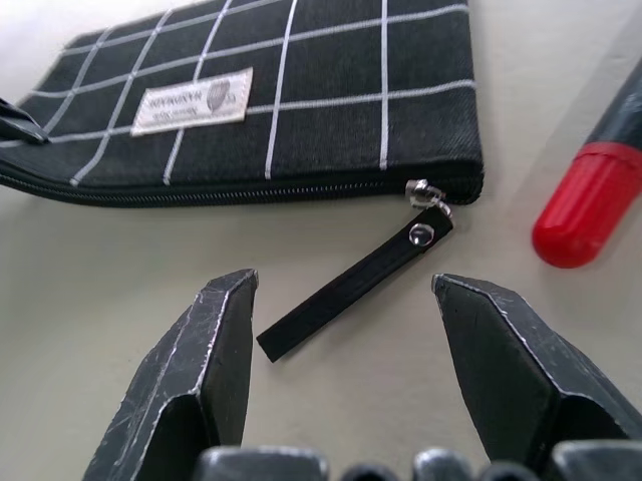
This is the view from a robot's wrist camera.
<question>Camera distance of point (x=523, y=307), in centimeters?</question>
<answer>7.4 cm</answer>
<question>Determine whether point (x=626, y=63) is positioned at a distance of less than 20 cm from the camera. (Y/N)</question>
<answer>Y</answer>
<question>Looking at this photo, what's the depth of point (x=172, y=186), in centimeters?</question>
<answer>17.0 cm</answer>
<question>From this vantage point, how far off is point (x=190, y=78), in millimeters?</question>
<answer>197 mm</answer>
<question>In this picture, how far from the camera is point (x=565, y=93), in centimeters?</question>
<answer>14.8 cm</answer>
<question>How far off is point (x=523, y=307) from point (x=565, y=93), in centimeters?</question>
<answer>11.5 cm</answer>
